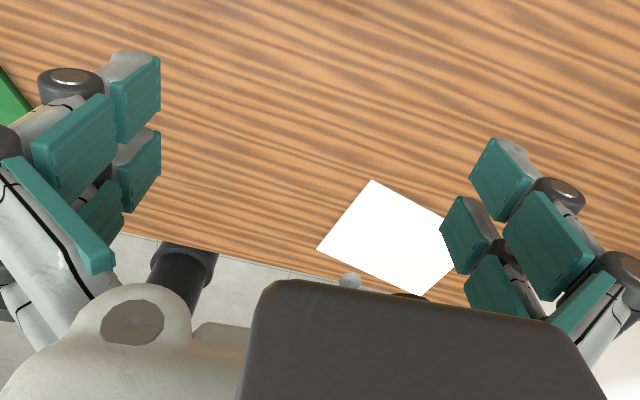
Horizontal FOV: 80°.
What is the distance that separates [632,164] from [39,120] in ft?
2.204

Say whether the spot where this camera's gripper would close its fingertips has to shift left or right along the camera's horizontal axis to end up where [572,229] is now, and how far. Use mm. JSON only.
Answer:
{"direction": "right", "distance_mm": 68}

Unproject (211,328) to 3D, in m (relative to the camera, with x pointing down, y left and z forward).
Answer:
(0.019, 0.016, 0.057)

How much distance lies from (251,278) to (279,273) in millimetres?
138

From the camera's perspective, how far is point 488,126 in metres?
0.505

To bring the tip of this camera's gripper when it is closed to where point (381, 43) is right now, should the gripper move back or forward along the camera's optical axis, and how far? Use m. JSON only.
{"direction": "forward", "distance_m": 0.299}

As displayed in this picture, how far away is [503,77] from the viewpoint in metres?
0.468

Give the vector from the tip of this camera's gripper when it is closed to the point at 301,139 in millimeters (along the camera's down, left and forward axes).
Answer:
(-65, 25, 372)

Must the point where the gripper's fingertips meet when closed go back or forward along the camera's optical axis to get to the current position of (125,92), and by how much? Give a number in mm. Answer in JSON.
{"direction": "back", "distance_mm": 43}

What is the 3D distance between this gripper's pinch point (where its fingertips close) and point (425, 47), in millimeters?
364

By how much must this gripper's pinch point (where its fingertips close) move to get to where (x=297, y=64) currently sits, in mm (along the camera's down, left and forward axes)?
(-148, 27, 315)

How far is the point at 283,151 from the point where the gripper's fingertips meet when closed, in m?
0.390

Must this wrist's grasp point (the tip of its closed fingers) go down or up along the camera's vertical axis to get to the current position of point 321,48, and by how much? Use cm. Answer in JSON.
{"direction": "up", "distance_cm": 16.3}

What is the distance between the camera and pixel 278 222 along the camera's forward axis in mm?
605

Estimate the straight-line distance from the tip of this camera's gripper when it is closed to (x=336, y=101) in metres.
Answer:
0.358

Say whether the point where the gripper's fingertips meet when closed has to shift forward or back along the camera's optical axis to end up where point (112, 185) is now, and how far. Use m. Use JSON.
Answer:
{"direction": "back", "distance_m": 0.035}

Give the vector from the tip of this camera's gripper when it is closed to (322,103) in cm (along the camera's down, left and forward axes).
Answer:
(-10.7, -0.3, 34.3)

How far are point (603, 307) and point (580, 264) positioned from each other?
0.061 ft

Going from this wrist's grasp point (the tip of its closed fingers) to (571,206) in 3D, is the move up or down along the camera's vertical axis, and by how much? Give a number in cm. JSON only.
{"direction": "down", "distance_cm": 2.0}

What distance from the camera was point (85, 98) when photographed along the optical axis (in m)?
0.097
